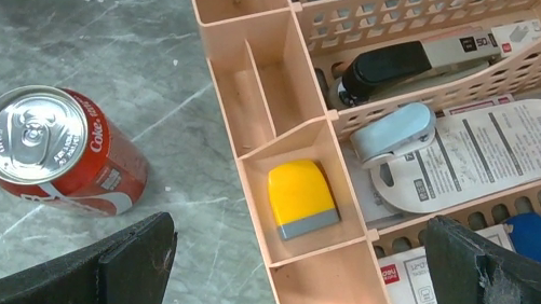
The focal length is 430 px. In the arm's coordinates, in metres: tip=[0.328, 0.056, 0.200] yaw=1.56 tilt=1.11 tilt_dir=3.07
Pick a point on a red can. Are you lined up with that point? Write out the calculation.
Red can: at (50, 146)
Where the gripper would land, going straight down: (282, 243)
Error right in the image ≈ -0.126 m
Error up in the image ≈ 0.044 m
Image right, in the arm's axes = (cos(yaw), sin(yaw)) = (cos(1.56), sin(1.56)) = (0.011, 1.000)
Image up, in the arm's axes = (-sin(yaw), cos(yaw)) = (-1.000, 0.011)
Move = error right · image right + error up · image up = -0.126 · (0.011, 1.000) + 0.044 · (-1.000, 0.011) = (-0.045, -0.126) m
Target = tip + move = (0.328, 0.056) + (-0.045, -0.126) = (0.283, -0.070) m
Distance to move = √((-0.045)² + (-0.126)²) = 0.134 m
Lined up (within 0.02 m)? 0.134 ≥ 0.02, so no
